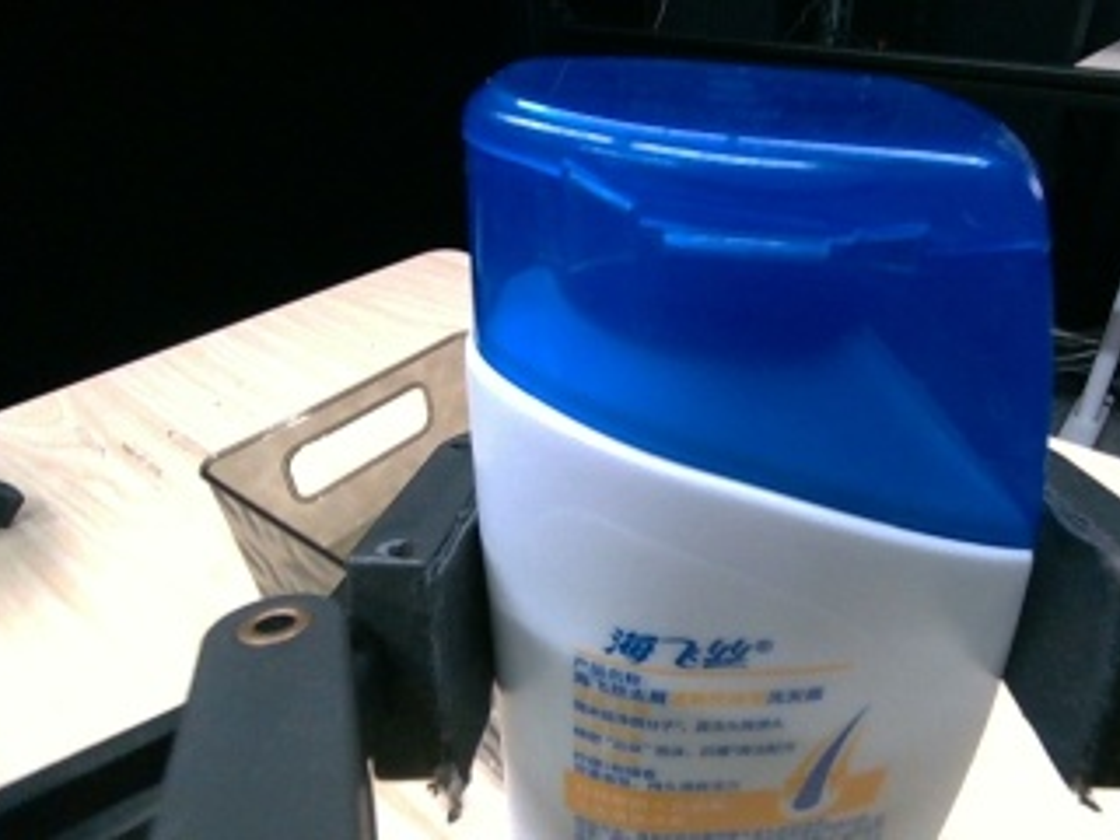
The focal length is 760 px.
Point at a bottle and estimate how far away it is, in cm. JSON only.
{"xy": [761, 358], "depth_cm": 6.0}
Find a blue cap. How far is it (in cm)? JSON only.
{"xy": [761, 243], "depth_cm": 5.6}
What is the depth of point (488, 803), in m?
0.274
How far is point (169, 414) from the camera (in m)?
0.496
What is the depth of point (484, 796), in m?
0.275
